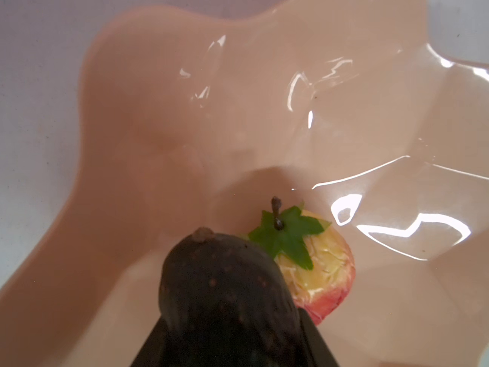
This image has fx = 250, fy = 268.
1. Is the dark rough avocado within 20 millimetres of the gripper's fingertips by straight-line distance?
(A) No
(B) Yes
A
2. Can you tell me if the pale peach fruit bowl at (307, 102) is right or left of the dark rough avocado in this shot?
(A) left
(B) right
B
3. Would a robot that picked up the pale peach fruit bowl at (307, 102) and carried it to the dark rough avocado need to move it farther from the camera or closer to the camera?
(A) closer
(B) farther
A
